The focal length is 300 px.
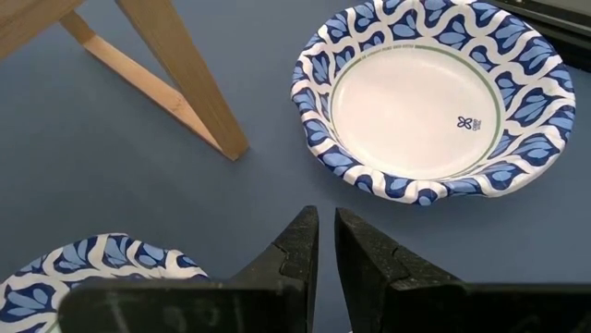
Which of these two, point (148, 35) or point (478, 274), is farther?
point (478, 274)

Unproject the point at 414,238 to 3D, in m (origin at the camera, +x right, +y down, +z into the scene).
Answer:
(0.079, 0.049, 0.207)

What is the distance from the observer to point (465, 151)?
0.729 feet

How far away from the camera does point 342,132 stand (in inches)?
9.43

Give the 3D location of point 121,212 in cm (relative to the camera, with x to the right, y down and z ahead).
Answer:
(-14.7, 3.7, 24.1)

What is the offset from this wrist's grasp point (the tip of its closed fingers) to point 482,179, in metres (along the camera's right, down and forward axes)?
(0.094, -0.011, 0.061)

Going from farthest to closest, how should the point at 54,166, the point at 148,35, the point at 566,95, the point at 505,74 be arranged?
the point at 54,166, the point at 505,74, the point at 566,95, the point at 148,35

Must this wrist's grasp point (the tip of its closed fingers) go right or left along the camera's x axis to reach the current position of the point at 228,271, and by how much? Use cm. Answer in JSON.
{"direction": "left", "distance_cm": 6.2}

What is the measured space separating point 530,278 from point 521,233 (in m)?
0.029

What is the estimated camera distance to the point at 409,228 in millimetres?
210

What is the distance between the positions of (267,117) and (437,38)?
16.1 cm

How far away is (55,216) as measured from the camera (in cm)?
24.6

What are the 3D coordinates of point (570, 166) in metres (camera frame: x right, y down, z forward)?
(0.197, 0.000, 0.216)

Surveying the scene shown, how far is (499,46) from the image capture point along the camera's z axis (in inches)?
8.95

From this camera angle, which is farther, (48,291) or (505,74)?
(505,74)

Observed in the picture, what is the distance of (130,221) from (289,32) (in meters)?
0.233

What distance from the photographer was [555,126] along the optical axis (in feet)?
0.588

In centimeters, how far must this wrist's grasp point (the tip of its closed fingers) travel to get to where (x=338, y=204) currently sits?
11.6

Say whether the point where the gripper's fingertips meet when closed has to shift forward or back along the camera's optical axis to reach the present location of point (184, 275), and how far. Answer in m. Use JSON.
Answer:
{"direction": "forward", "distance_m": 0.064}

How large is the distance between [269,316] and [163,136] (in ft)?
0.882

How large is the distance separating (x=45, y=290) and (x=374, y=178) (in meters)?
0.222

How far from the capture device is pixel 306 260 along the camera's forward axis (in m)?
0.067

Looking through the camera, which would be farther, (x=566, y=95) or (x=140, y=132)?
(x=140, y=132)

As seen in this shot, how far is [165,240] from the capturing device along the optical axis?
8.93 inches

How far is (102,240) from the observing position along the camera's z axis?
0.616 ft

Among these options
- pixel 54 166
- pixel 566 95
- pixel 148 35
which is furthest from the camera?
pixel 54 166

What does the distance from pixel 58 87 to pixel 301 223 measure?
14.20 inches
